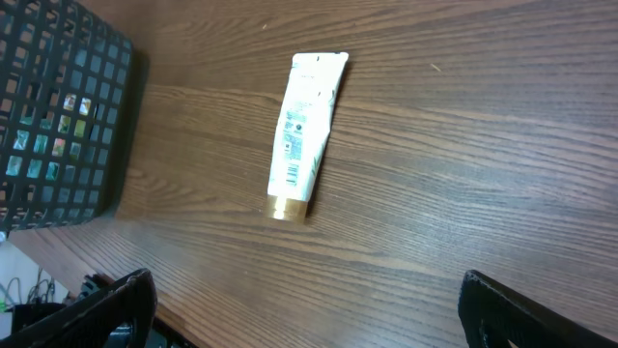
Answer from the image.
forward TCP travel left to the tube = 29.4 centimetres.
